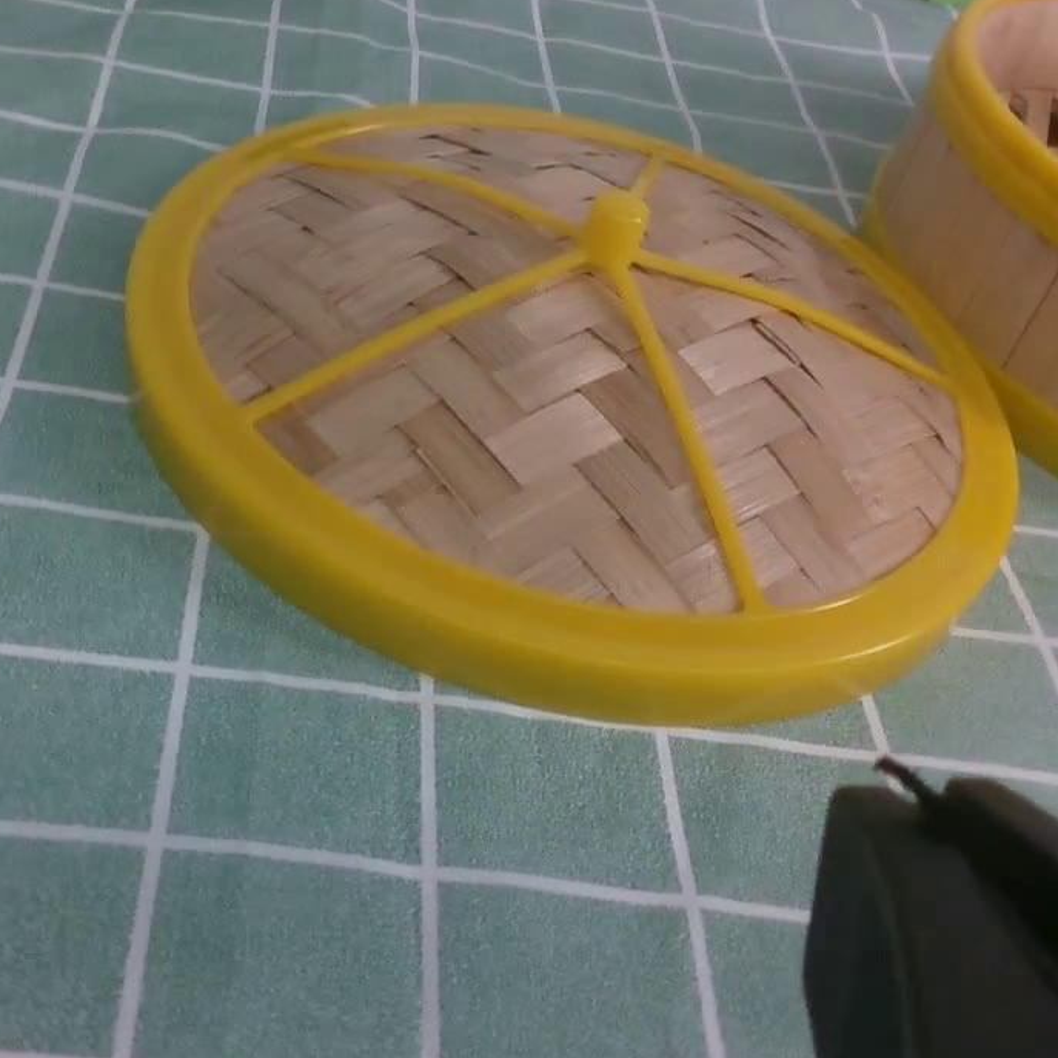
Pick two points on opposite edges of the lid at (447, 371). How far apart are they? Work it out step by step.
Real size ≈ 20.4 cm
Endpoints: (136, 257), (990, 570)
Apparent size = √((990 − 136)² + (570 − 257)²) = 910 px
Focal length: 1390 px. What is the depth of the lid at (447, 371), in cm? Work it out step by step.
Depth = focal length × real size ÷ apparent size = 1390 × 20.4 ÷ 910 = 31.2 cm
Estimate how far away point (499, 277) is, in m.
0.317
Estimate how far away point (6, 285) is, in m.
0.334
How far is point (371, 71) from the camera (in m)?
0.446
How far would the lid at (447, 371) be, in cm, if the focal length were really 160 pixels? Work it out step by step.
Depth = focal length × real size ÷ apparent size = 160 × 20.4 ÷ 910 = 3.6 cm
